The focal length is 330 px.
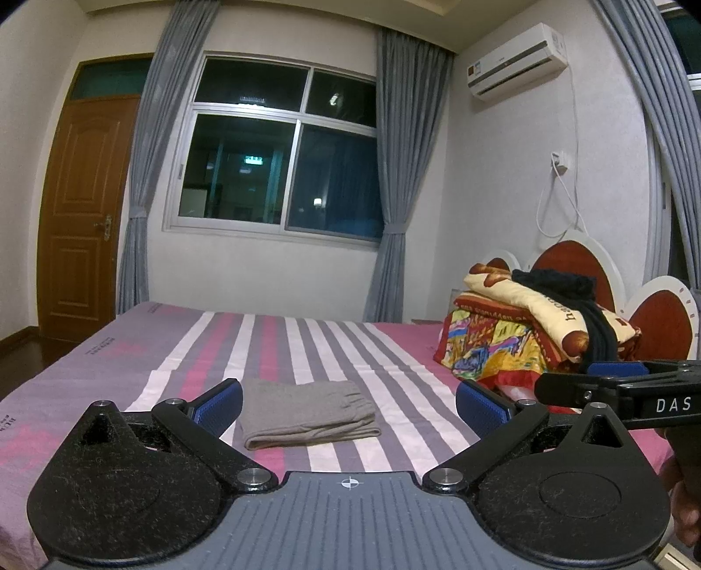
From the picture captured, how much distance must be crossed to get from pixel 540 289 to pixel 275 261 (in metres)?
1.720

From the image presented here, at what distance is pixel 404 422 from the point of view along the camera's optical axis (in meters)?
0.784

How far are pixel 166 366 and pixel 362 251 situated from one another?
180.8cm

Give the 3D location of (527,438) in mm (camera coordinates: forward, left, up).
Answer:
(75, -48, -37)

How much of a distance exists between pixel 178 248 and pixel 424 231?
6.118 feet

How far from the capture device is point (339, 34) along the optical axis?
2057mm

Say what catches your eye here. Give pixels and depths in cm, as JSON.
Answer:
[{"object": "striped bed sheet", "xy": [333, 347], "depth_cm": 130.0}, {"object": "red headboard", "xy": [570, 263], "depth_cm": 125.4}]

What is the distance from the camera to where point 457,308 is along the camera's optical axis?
1368 mm

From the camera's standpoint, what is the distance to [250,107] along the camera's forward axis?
203.8cm

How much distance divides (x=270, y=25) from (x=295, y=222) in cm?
169.1

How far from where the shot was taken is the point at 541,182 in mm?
1527

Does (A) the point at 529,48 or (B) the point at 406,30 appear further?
(B) the point at 406,30

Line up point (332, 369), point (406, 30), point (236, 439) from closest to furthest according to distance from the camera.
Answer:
point (236, 439) < point (332, 369) < point (406, 30)

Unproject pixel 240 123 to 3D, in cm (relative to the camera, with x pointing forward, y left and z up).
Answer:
(205.0, 80.9, 129.8)

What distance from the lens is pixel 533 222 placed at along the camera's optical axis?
160.3cm

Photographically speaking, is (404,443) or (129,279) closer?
(404,443)

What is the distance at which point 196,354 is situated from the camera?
974mm

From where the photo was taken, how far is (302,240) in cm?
228.6
